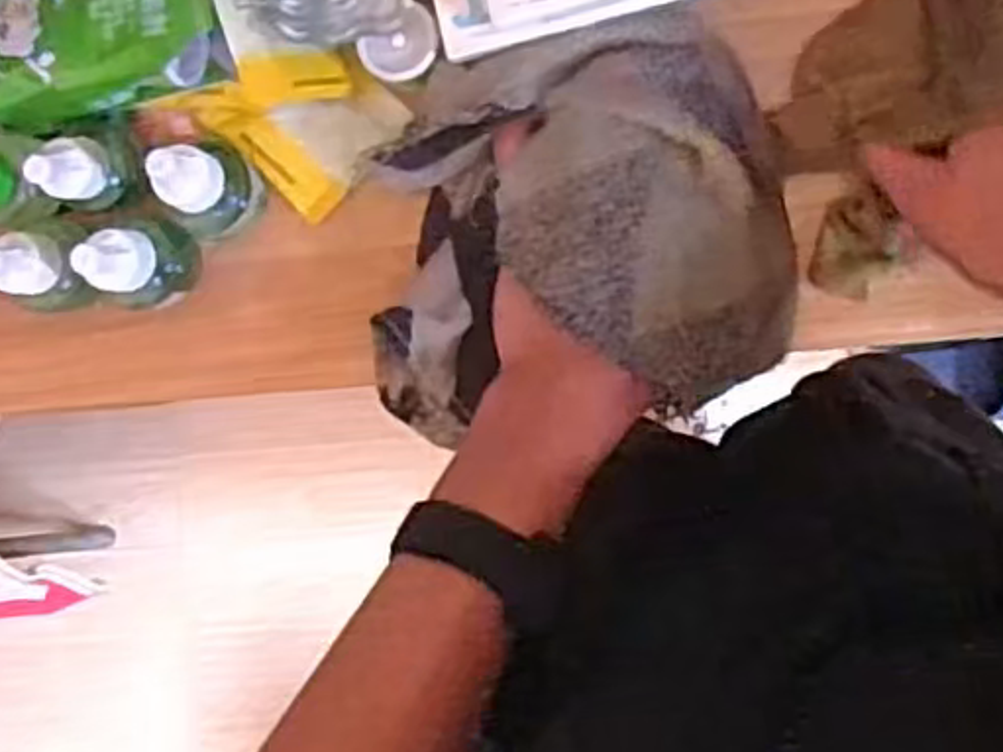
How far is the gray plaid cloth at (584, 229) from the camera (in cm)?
50.2
